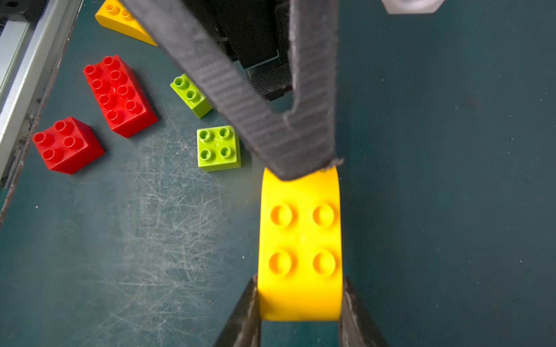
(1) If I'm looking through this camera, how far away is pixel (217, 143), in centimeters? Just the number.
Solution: 20.0
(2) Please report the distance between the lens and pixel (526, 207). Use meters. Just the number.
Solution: 0.208
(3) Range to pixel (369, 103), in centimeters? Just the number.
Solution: 23.1
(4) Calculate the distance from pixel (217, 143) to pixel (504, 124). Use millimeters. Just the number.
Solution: 302
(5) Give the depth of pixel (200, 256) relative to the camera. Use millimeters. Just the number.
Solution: 199
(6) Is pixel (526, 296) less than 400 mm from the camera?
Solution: yes
